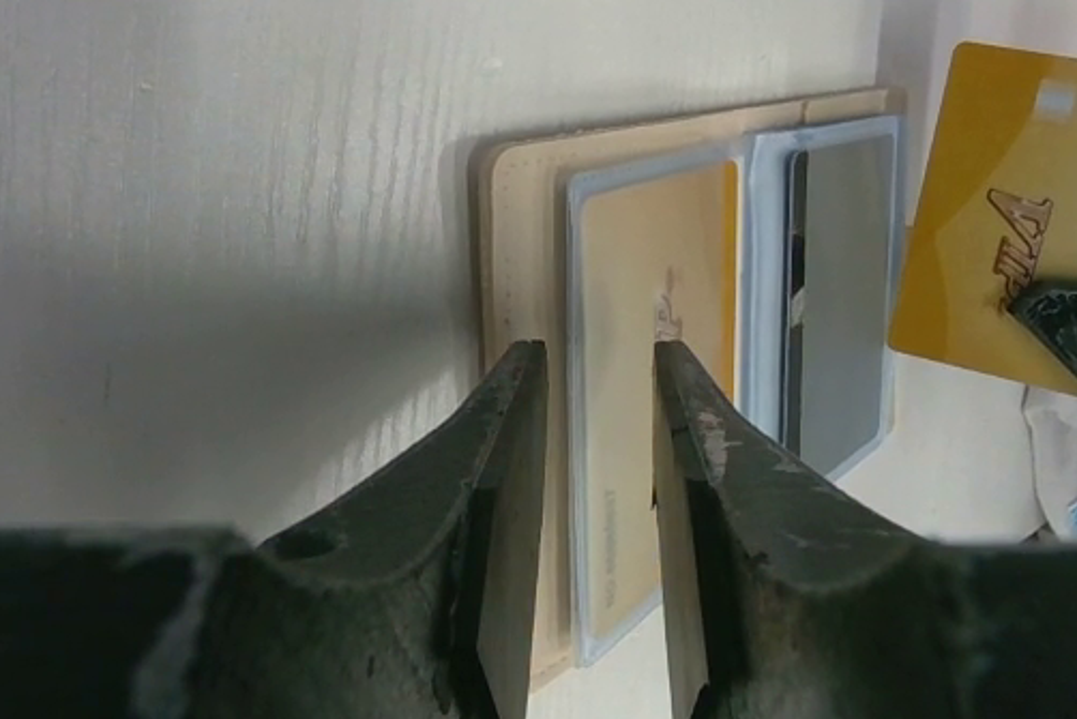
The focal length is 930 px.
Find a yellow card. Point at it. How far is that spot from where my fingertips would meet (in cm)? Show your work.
Where the fingertips would meet: pixel (598, 361), depth ≈ 14.9 cm
Yellow card: pixel (1054, 123), depth ≈ 23.1 cm
Forward = object depth - fingertip depth = 23.1 - 14.9 = 8.2 cm
Right of the fingertips ≈ 11.3 cm
Down from the fingertips ≈ -4.9 cm
Straight-line distance = √(forward² + right² + down²) = √(8.2² + 11.3² + (-4.9)²) = 14.8 cm
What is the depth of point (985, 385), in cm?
36.5
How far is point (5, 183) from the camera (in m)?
0.100
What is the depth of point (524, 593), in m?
0.108
